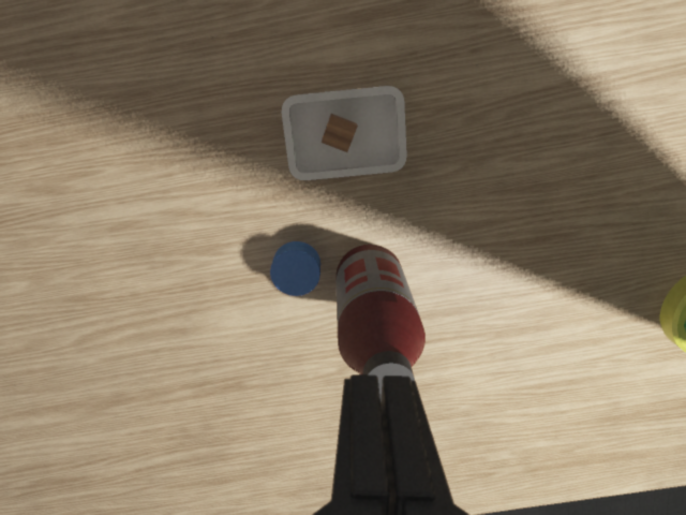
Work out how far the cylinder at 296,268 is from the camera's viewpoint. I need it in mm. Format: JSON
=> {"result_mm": 398}
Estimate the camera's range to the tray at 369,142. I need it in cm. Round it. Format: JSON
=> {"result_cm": 38}
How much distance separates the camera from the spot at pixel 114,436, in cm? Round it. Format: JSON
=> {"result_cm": 48}
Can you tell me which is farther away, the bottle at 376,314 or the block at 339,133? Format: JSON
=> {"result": "block"}
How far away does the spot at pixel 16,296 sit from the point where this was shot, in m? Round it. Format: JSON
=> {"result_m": 0.43}
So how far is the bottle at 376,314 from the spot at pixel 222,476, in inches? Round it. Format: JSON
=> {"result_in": 13}
